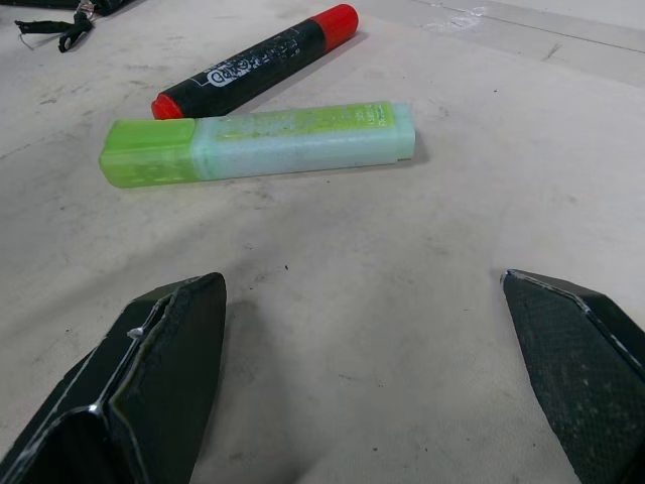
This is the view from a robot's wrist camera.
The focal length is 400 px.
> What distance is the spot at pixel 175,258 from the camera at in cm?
11.7 centimeters
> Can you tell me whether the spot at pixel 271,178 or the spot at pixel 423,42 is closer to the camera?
the spot at pixel 271,178
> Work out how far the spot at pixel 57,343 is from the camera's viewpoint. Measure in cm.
10.1 centimeters
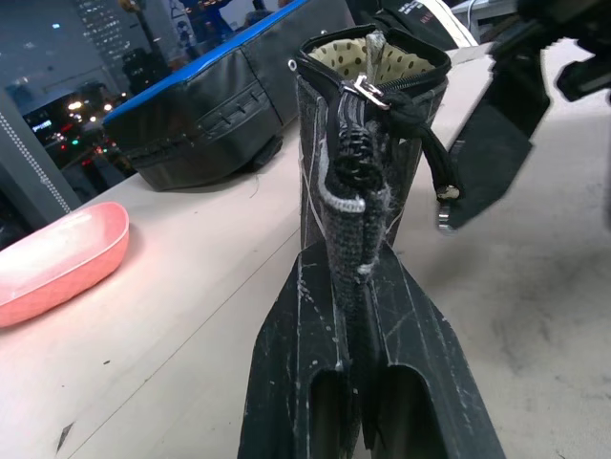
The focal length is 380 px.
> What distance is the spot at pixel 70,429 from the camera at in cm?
20.1 centimeters
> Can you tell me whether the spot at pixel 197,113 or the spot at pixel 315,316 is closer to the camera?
the spot at pixel 315,316
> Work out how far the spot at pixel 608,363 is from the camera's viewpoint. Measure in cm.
13.3 centimeters
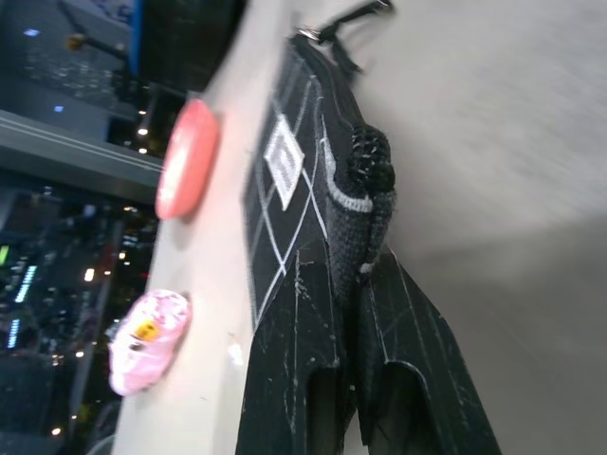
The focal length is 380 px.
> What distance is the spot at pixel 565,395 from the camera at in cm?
8.5 centimeters
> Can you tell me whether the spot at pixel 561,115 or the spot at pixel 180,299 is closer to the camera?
the spot at pixel 561,115
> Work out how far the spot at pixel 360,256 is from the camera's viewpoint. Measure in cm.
6.5 centimeters
